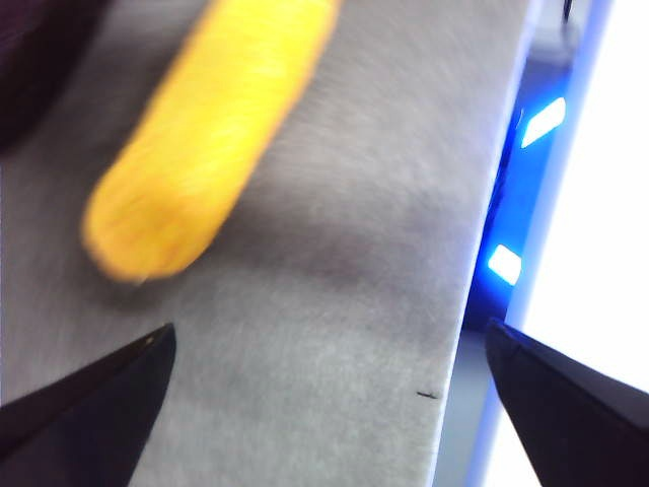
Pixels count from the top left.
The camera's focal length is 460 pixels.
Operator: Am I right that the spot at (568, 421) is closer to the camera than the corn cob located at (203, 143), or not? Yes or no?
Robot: Yes
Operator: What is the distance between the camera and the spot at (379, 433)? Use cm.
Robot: About 6.9 centimetres
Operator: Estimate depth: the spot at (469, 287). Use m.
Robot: About 0.188 metres
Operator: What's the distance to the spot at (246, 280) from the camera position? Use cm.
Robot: About 19.5 centimetres
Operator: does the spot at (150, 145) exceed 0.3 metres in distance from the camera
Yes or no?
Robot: No
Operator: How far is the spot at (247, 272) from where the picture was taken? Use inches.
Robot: About 7.6 inches
